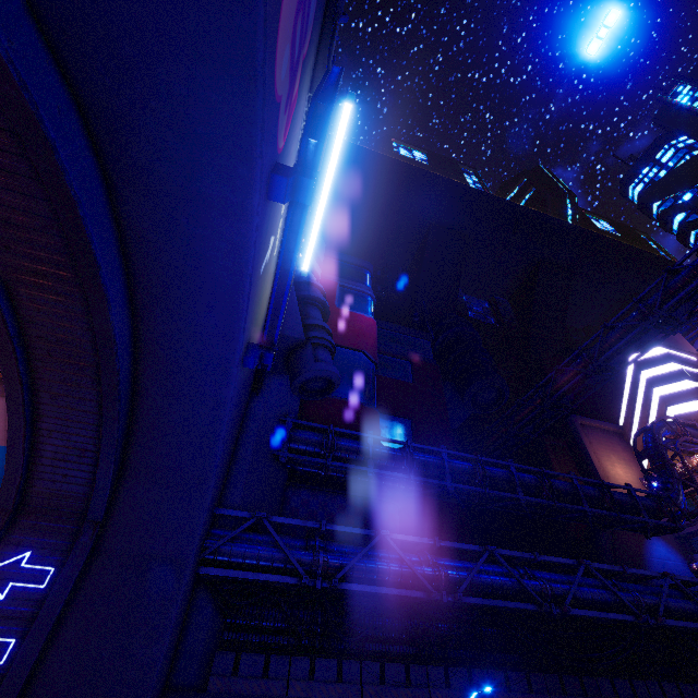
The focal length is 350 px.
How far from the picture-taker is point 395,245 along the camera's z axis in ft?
234

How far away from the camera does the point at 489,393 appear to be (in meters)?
44.4

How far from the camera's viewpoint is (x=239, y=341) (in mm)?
8648

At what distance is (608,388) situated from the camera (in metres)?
43.8

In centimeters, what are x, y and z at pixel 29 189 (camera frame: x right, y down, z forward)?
(-503, -252, 550)

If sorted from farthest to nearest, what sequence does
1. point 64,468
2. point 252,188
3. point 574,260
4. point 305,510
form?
point 574,260 → point 305,510 → point 64,468 → point 252,188

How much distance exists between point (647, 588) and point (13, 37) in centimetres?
2790

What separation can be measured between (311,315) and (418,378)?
23511mm

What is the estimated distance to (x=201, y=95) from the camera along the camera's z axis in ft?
14.4

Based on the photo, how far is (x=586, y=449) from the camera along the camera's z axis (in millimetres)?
36594

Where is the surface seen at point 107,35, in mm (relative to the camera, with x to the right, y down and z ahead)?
(-2709, -3517, 3914)

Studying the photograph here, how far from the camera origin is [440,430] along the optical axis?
3641cm

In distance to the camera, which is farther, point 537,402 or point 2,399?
point 537,402

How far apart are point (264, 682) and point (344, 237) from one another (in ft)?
222

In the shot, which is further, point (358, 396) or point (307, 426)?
point (358, 396)

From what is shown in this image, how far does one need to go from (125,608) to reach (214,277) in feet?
28.3

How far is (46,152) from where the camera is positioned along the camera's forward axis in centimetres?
464

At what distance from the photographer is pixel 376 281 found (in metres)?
70.7

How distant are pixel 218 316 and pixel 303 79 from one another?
5.60 meters

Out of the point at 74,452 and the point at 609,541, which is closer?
the point at 74,452

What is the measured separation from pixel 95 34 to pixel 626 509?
111 ft

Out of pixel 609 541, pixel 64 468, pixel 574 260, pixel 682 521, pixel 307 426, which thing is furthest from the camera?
pixel 574 260

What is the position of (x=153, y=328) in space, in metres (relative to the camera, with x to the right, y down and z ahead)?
(-4.71, -0.49, 8.40)
